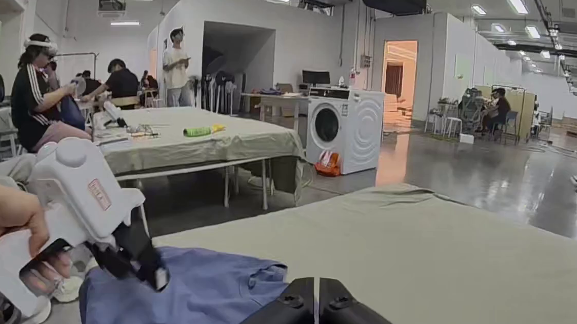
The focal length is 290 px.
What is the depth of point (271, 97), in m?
3.390
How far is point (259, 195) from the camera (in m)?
2.221
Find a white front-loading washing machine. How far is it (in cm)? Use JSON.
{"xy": [345, 125], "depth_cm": 273.7}
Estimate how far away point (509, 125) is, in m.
6.124
